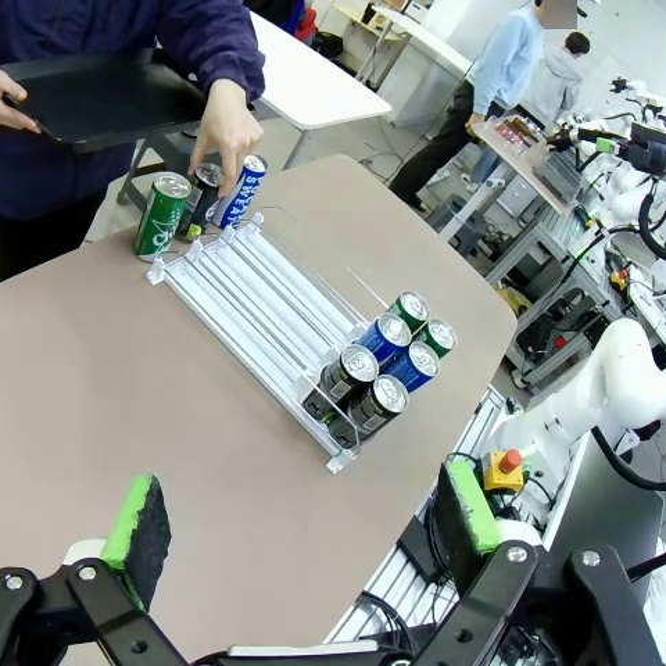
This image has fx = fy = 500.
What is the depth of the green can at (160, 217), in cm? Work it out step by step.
Actual size ≈ 4.7 cm
Opposite edges: (144, 211), (177, 223)
Apparent size = √((177 - 144)² + (223 - 211)²) = 35 px
Depth = focal length × actual size / apparent size = 500 × 4.7 / 35 = 67.1 cm
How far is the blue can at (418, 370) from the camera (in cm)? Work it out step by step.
Actual size ≈ 5.0 cm
Opposite edges: (401, 354), (429, 381)
Apparent size = √((429 - 401)² + (381 - 354)²) = 39 px
Depth = focal length × actual size / apparent size = 500 × 5.0 / 39 = 64.1 cm
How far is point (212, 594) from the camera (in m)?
0.49
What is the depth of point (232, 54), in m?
0.65
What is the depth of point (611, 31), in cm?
285.9
